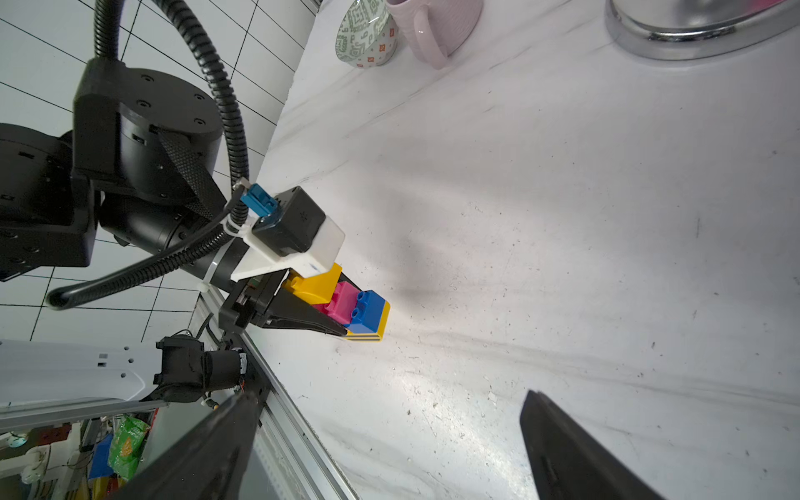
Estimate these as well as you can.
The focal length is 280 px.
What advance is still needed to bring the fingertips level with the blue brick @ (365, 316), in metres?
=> 0.142
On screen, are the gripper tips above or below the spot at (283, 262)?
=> below
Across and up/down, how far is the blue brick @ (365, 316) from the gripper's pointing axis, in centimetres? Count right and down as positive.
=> [-2.3, 7.8]
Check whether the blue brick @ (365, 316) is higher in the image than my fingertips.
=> yes
